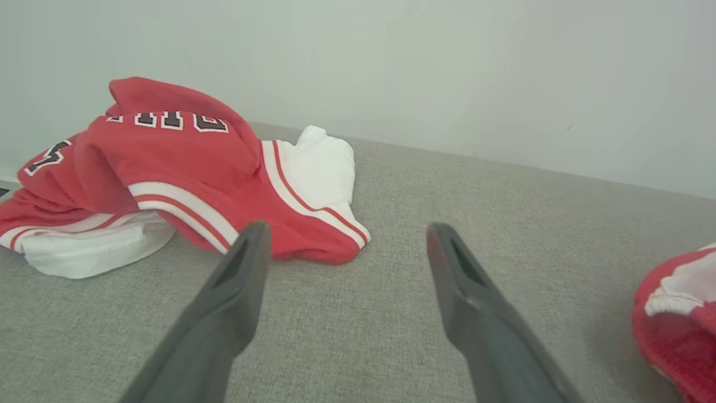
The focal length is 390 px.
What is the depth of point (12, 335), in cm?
19.7
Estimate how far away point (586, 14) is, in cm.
48.9
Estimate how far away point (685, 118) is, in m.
0.54
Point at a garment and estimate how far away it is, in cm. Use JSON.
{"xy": [167, 168], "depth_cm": 22.0}
